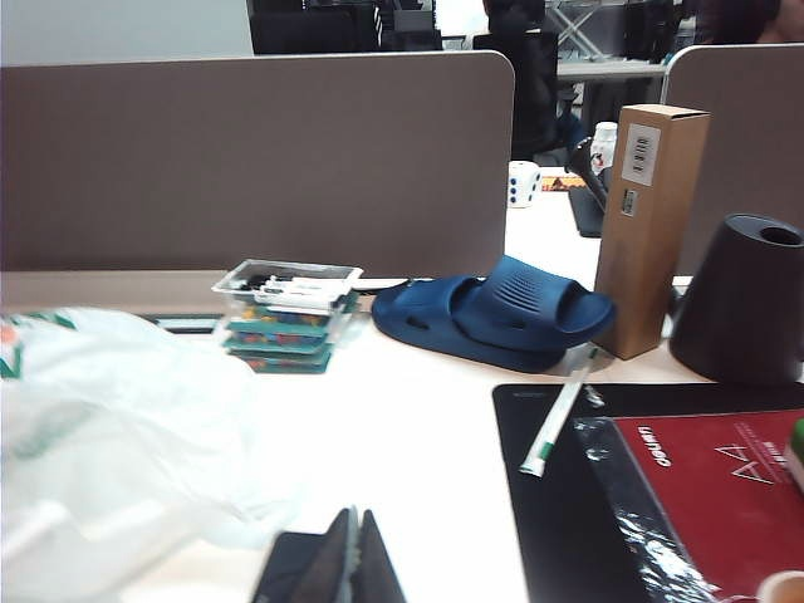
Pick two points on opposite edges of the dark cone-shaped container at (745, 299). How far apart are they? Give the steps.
True size ≈ 19.4 cm
Edges: (736, 214), (736, 385)
Apparent size = 385 - 214 = 171 px
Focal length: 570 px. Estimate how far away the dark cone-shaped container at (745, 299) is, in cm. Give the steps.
Distance = focal length · true size / apparent size = 570 · 19.4 / 171 = 64.7 cm
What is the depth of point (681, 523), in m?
0.485
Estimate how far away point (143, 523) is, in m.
0.436
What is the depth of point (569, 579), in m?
0.445
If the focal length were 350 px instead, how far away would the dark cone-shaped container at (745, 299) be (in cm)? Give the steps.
Distance = focal length · true size / apparent size = 350 · 19.4 / 171 = 39.7 cm
